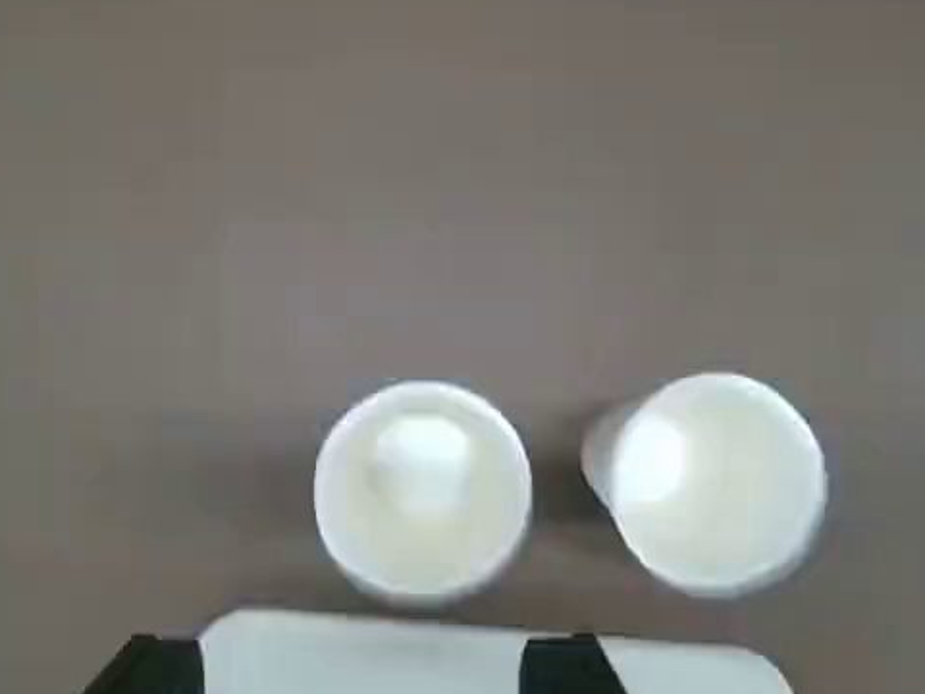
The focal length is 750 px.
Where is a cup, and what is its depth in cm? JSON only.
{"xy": [706, 471], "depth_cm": 35.1}
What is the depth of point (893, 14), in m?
0.379
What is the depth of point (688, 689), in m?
0.379
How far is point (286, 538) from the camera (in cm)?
38.0
